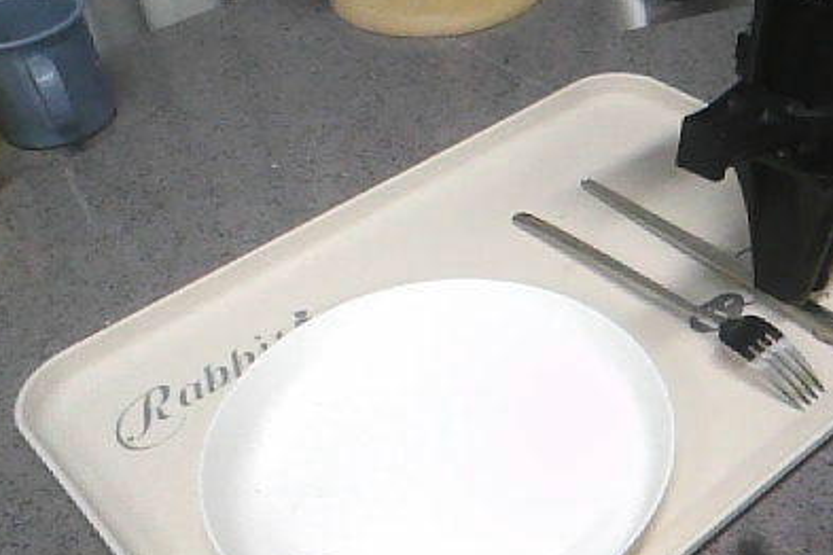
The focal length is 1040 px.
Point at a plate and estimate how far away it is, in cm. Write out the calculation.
Position in the image: (454, 441)
Edge pixels: (202, 461), (672, 461)
Span in the image = 672 - 202 = 470 px
Actual span: about 18.0 cm
Distance = focal length * actual span / span in the image = 1040 * 18.0 / 470 = 39.8 cm
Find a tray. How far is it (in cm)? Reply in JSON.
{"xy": [115, 409], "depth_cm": 45.0}
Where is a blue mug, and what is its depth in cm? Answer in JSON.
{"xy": [26, 45], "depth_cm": 55.7}
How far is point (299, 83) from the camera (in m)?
0.644
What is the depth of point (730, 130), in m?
0.374
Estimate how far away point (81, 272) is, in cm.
52.4
